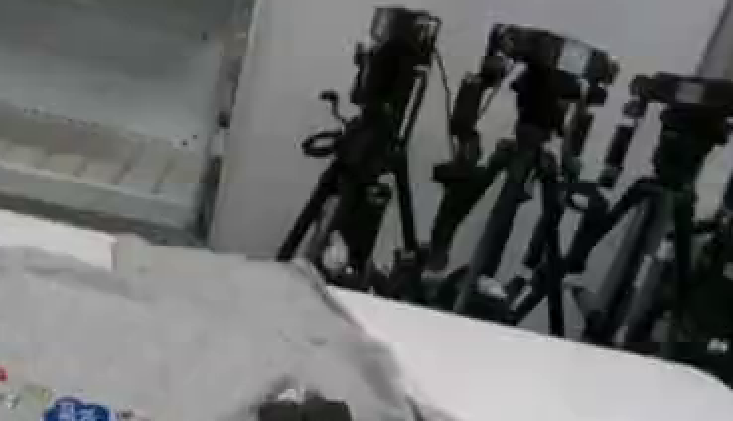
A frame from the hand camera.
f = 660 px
farther one between the surface at (728, 211) and the surface at (233, 229): surface at (233, 229)
camera proximity the surface at (610, 22) vs the surface at (557, 84): surface at (557, 84)
depth at the surface at (557, 316) (cm): 125
the surface at (602, 197) depth estimate (cm): 132
distance from camera to the surface at (706, 108) (cm): 115
